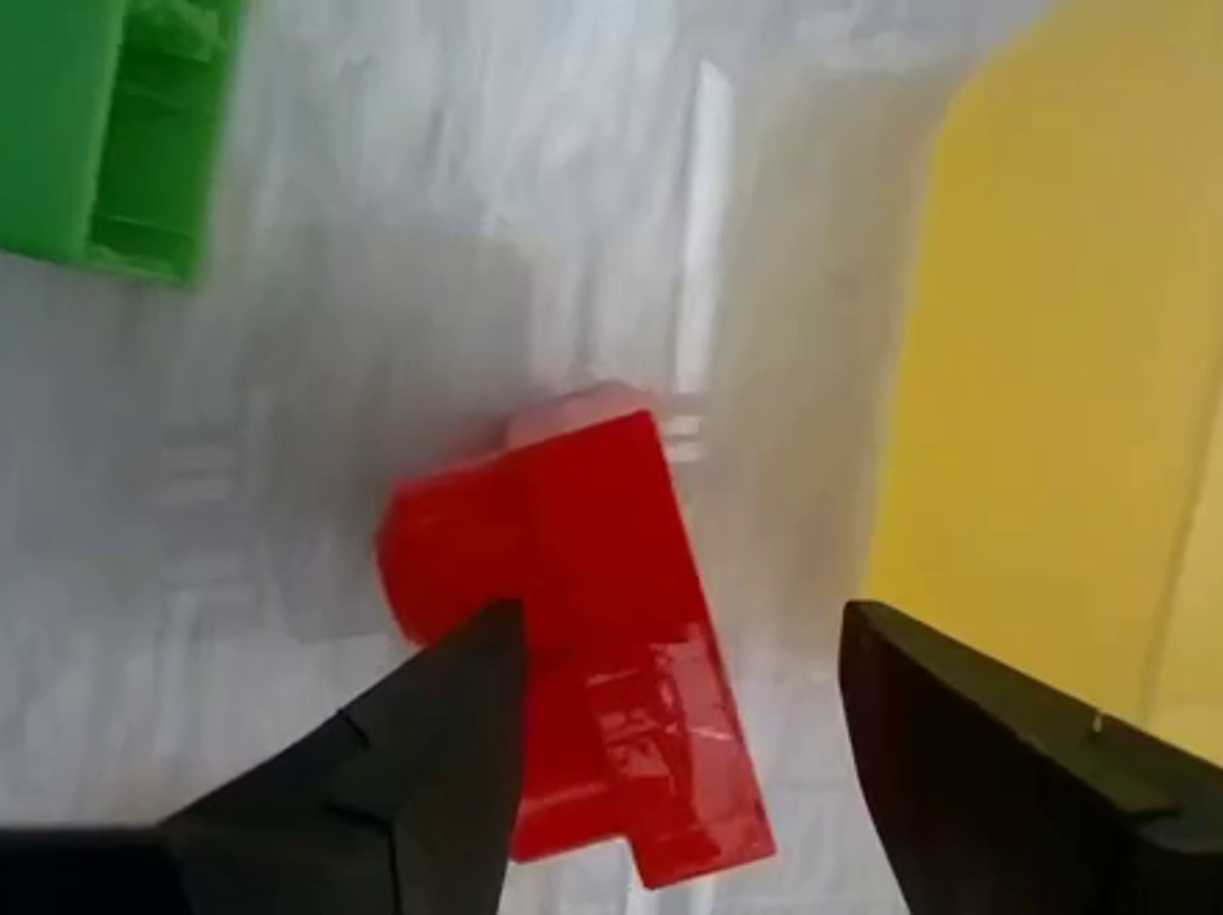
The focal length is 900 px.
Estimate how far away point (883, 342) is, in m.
0.150
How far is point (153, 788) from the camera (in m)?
0.143
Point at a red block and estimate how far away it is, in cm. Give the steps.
Pixel: (547, 528)
Edge pixels: (505, 449), (614, 836)
Span in the image = sqrt((614 - 505)**2 + (836 - 449)**2) = 402 px
Real span ~ 5.4 cm
Distance = focal length * real span / span in the image = 900 * 5.4 / 402 = 12.1 cm
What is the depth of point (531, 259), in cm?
13.8
